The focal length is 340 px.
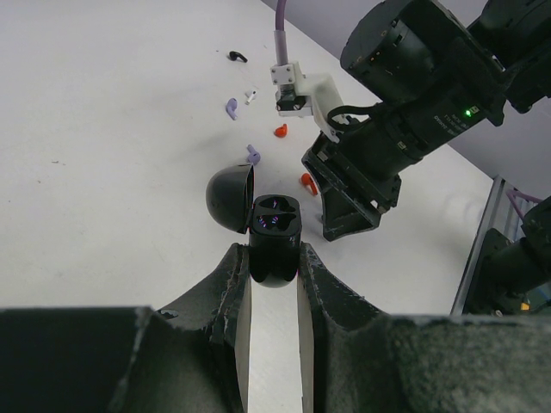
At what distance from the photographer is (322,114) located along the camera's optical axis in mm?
295

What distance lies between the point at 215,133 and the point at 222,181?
0.33 meters

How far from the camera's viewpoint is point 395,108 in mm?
267

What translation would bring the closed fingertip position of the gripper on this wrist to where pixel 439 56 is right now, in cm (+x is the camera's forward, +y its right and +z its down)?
(7.9, 11.2, -12.3)

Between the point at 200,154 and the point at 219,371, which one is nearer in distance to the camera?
the point at 219,371

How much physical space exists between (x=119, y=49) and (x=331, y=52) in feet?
1.59

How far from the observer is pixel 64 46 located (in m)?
0.43

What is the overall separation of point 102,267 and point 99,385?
0.932 feet

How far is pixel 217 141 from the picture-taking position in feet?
1.41

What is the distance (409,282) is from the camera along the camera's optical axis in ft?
1.34

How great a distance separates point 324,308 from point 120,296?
244mm

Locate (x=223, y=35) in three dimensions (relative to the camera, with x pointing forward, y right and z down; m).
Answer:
(0.605, -0.095, -0.314)

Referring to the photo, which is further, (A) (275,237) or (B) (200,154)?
(B) (200,154)

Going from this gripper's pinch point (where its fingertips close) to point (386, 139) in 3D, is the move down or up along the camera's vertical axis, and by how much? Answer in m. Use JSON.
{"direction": "up", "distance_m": 0.077}

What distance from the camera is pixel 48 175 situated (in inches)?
12.32

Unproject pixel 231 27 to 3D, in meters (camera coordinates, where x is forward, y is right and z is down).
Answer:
(0.636, -0.085, -0.345)

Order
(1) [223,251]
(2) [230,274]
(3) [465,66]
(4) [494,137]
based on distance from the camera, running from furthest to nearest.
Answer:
(4) [494,137], (1) [223,251], (3) [465,66], (2) [230,274]

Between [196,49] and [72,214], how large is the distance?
14.30 inches

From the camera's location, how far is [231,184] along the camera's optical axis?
12.4 centimetres

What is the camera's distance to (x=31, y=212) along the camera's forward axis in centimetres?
28.5

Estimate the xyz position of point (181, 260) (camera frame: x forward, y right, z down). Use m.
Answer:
(0.312, -0.088, 0.047)

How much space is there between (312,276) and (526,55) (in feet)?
0.74

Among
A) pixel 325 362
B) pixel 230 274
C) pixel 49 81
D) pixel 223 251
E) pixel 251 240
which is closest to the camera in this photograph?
pixel 325 362

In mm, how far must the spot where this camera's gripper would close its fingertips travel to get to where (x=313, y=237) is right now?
247

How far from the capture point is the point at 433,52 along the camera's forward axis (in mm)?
227

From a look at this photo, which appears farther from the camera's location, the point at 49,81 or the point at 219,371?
the point at 49,81

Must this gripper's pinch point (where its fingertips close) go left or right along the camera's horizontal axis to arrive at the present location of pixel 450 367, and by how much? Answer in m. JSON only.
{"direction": "right", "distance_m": 0.016}
